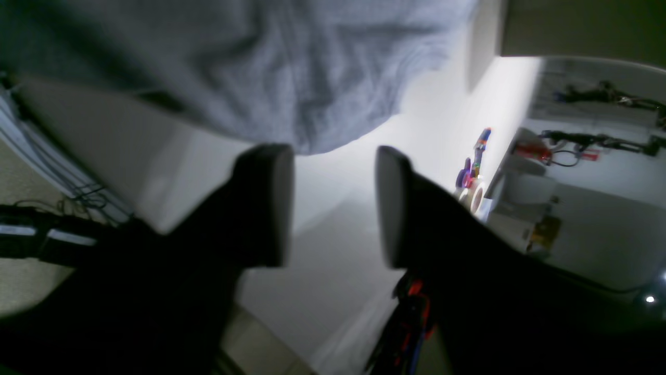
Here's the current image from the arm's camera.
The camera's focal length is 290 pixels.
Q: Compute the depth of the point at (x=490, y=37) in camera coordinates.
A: 623 mm
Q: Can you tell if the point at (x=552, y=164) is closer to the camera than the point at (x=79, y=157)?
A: no
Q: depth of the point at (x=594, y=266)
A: 2990 mm
